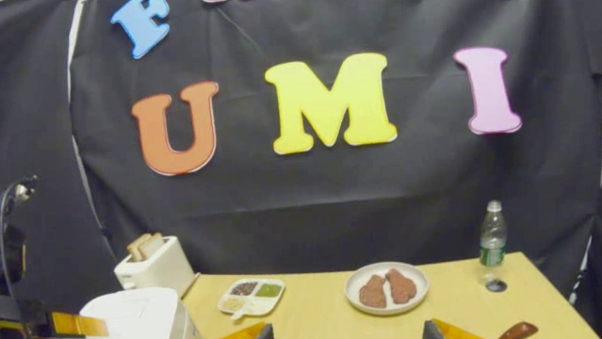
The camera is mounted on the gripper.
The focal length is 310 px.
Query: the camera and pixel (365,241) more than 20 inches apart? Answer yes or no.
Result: yes
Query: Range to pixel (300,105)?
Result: 34.4 inches
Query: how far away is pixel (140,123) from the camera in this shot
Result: 34.6 inches
